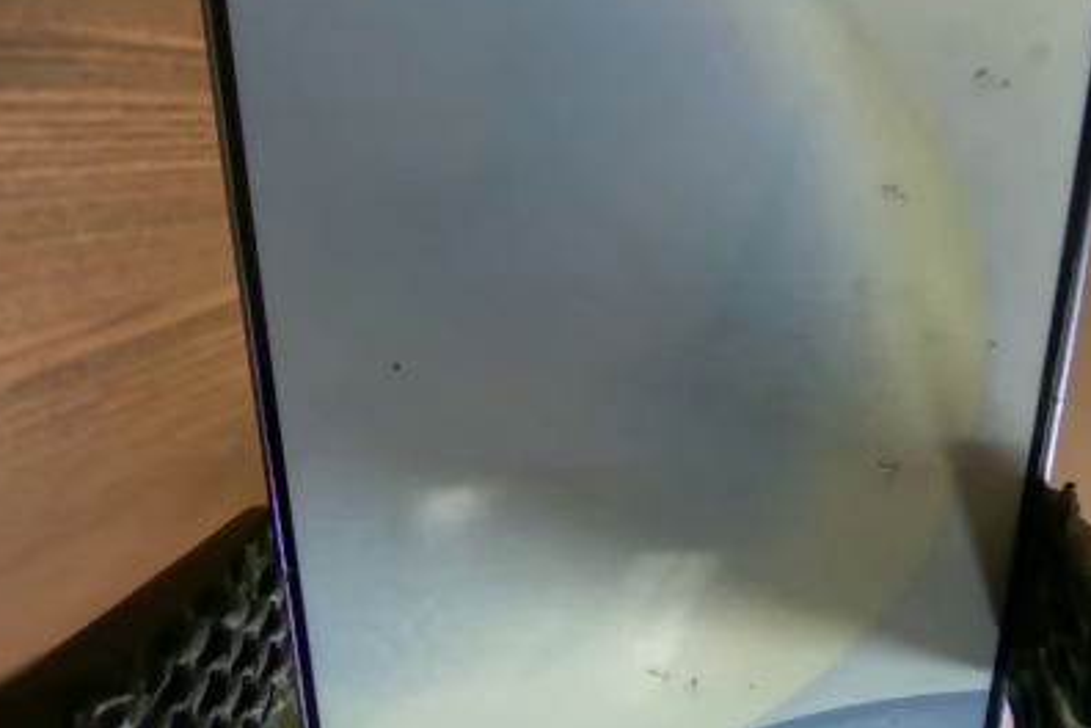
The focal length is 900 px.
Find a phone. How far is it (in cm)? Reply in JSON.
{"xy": [668, 1], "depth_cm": 7.4}
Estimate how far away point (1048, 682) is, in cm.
8.5
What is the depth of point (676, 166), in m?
0.078
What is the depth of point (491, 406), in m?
0.085
